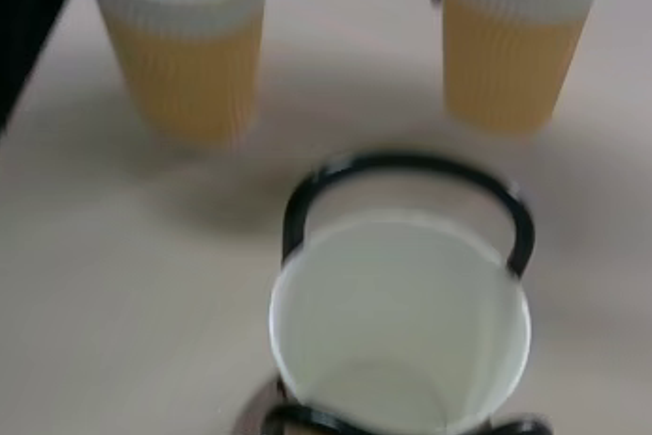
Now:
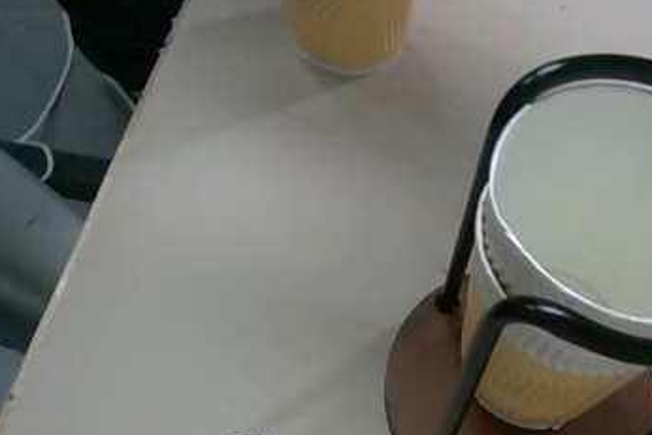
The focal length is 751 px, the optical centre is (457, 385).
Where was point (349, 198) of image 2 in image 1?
[198, 280]
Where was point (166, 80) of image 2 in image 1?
[7, 166]
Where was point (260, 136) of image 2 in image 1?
[106, 220]
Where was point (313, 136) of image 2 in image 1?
[162, 218]
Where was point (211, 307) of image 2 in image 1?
[49, 400]
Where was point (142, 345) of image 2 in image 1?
out of view
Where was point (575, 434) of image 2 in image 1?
out of view
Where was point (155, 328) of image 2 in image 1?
out of view
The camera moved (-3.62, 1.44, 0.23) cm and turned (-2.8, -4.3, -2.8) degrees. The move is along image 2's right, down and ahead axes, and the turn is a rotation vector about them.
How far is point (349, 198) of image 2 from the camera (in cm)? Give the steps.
Same point in image 1: (198, 280)
Lens distortion: small
Without the rotation = (198, 280) rotated by (2.8, 4.3, 2.8) degrees = (264, 234)
Disparity in x = 264 - 349 = -85 px
Pixels from centre = 264 - 457 = -193 px
Depth = (focal length * move right - pixels from centre * move ahead) / disparity = (751 * (-3.62) - (-193) * 0.23) / (-85) = (-2718.62 - (-44.39)) / (-85) = -2674.23 / (-85) = 31.5 cm
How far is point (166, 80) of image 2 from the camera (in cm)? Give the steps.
Same point in image 1: (7, 166)
Lens distortion: too large to triangulate
Depth ~ 31.6 cm
